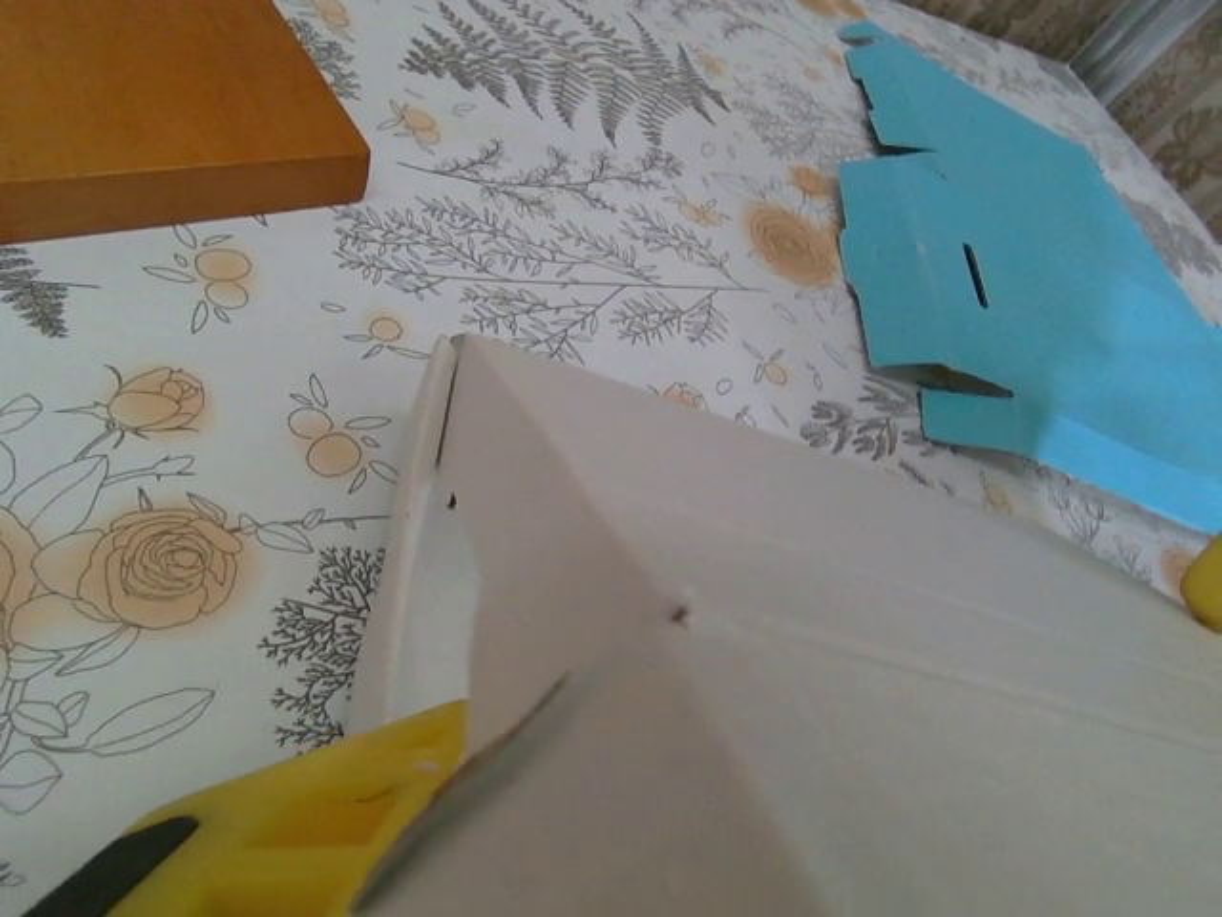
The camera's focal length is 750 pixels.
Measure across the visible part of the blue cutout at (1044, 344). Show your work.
Real size ≈ 25.2 cm
Opposite edges: (869, 113), (1180, 523)
Apparent size = √((1180 − 869)² + (523 − 113)²) = 515 px
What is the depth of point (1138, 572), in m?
0.294
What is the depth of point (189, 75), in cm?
19.5
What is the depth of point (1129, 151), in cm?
60.0
